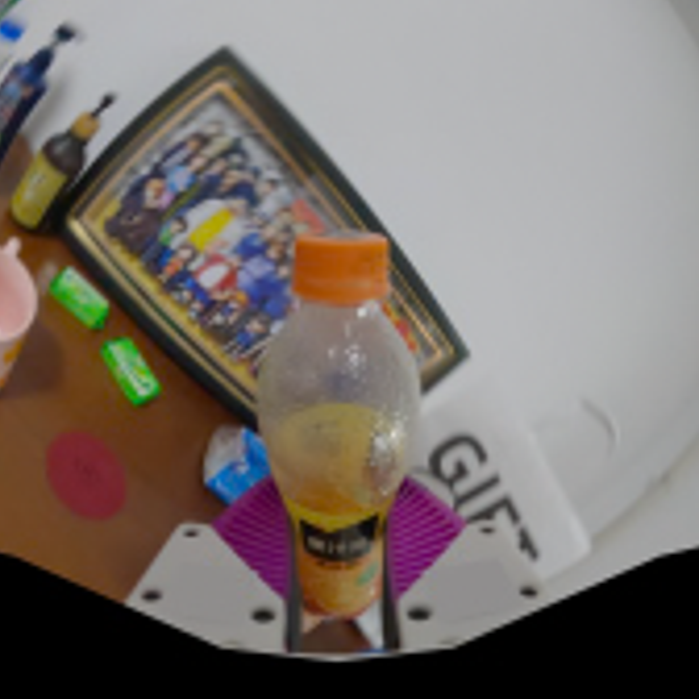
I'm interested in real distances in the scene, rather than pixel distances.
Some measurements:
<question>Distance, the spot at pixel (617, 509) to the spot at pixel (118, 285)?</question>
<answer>approximately 165.1 centimetres</answer>
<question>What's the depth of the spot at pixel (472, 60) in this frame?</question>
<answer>approximately 43.5 centimetres</answer>
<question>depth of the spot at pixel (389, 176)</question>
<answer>approximately 51.9 centimetres</answer>
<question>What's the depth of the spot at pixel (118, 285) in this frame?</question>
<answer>approximately 42.2 centimetres</answer>
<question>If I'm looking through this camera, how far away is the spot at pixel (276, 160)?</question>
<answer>approximately 43.1 centimetres</answer>
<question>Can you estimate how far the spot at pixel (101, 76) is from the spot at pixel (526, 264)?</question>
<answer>approximately 84.2 centimetres</answer>
